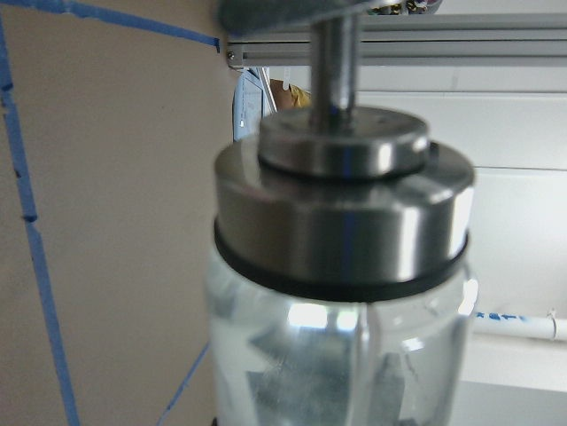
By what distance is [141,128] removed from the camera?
374 mm

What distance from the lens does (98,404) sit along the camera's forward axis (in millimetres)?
333

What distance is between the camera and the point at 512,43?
484 millimetres

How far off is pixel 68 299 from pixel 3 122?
12.8cm

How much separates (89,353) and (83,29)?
0.241 m

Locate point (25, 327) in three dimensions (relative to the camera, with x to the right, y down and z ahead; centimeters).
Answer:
(-16.1, 7.2, 25.4)

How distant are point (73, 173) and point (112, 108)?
0.225 feet

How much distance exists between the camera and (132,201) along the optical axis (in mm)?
366

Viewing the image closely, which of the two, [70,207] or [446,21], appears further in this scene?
[446,21]

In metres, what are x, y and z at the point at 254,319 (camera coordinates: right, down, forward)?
(-0.021, 0.076, 0.290)

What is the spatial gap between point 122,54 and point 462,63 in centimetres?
39.5

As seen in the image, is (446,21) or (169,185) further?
(446,21)

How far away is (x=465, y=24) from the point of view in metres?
0.495

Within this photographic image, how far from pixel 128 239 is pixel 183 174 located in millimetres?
126

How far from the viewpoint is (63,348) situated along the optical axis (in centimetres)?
28.9

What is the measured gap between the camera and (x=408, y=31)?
512 mm

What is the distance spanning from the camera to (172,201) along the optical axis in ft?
1.451

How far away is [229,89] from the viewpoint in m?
0.602

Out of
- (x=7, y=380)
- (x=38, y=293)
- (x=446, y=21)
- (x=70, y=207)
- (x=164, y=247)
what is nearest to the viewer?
(x=7, y=380)

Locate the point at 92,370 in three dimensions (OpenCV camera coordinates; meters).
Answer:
(-0.152, 0.125, 0.323)

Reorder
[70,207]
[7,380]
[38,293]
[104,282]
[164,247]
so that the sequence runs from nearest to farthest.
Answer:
[7,380] → [38,293] → [70,207] → [104,282] → [164,247]

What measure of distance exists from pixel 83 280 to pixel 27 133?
0.114 meters

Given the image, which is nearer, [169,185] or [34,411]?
[34,411]
